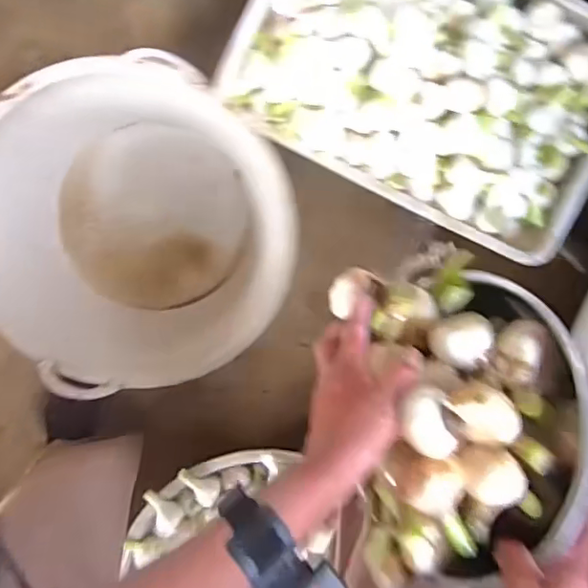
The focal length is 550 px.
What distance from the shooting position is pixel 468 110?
679 millimetres

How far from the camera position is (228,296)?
1063mm

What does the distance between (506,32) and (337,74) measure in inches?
9.27

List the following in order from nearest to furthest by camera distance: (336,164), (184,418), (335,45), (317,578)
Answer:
(317,578) → (335,45) → (336,164) → (184,418)

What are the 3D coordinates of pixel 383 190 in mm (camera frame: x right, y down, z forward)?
(135, -155, 777)

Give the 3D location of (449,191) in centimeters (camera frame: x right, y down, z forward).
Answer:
(22.5, -14.9, 74.8)

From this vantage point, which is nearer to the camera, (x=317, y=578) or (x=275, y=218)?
(x=317, y=578)

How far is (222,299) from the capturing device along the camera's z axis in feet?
3.47

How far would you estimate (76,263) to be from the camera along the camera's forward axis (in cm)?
100.1

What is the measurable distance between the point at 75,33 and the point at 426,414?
40.87 inches

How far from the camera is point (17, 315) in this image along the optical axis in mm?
964

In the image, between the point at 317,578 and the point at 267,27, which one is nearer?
the point at 317,578

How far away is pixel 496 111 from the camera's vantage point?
0.70 m

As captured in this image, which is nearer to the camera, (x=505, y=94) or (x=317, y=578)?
(x=317, y=578)

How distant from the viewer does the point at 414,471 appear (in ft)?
1.42

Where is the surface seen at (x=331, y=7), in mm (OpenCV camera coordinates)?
(51, -384, 680)

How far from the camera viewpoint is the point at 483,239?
0.77m

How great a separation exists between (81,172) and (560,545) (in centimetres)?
88.8

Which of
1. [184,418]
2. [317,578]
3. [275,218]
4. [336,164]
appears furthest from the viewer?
[184,418]

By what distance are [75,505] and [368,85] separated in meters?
0.70

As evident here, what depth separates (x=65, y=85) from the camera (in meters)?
0.89

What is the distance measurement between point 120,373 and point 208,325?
16.1 cm

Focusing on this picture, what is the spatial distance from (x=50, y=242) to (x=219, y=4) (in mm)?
545
